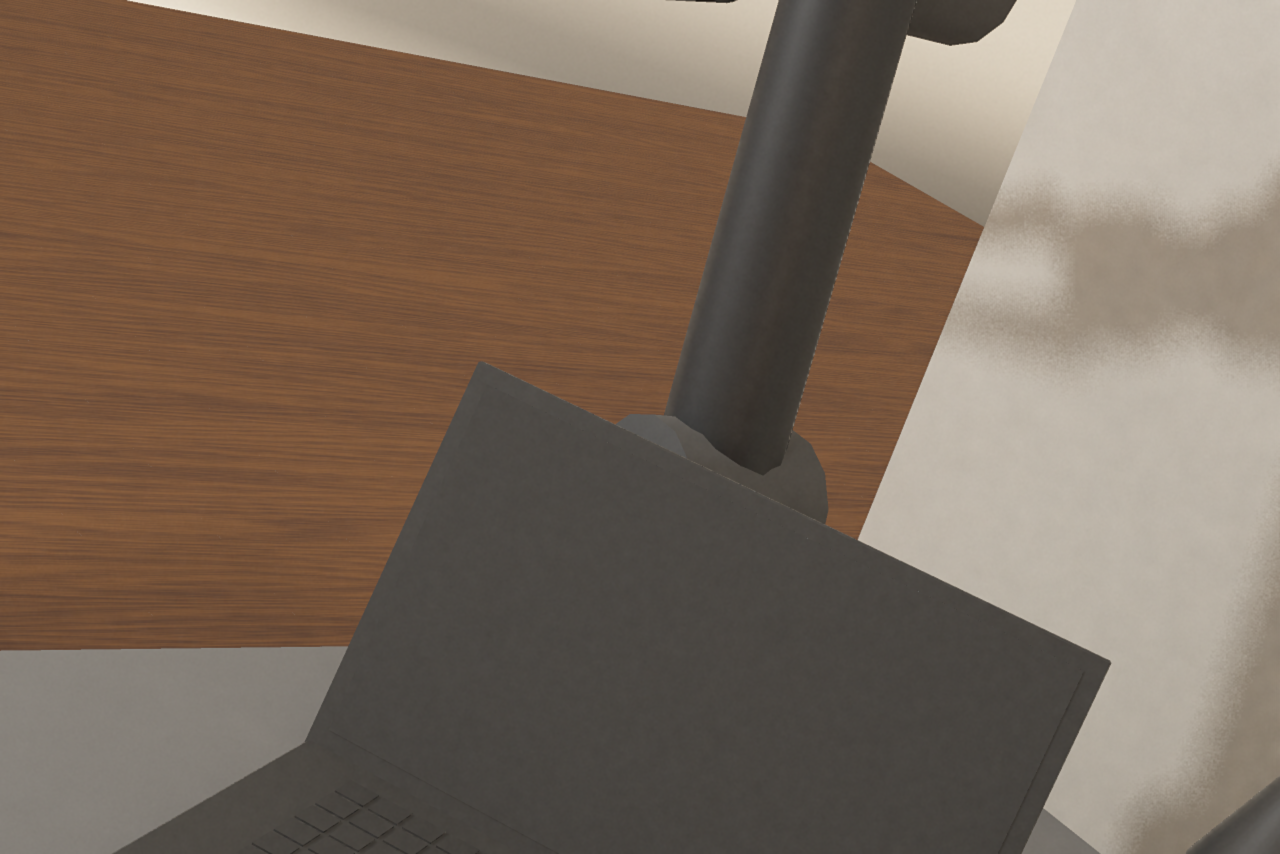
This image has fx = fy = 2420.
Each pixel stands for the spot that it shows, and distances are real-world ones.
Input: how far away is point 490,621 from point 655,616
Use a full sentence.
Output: Going straight from point 655,616 to point 490,621 covers 8.3 cm.
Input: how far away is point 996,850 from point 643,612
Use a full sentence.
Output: Going straight from point 643,612 to point 996,850 covers 19.8 cm.
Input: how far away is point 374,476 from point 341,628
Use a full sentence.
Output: Going straight from point 341,628 to point 374,476 covers 52.3 cm.
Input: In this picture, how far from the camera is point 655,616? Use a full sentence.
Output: As far as I can tell, point 655,616 is 114.8 cm from the camera.
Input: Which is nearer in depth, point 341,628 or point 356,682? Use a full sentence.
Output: The nearer to the camera, of point 341,628 and point 356,682, is point 356,682.
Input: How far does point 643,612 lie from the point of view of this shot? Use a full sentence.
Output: From the viewpoint of this photo, point 643,612 is 115.0 cm away.
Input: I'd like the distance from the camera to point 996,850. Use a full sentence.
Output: In this image, the depth of point 996,850 is roughly 109.6 cm.
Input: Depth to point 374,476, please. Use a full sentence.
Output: Seen from the camera, point 374,476 lies at a depth of 338.8 cm.
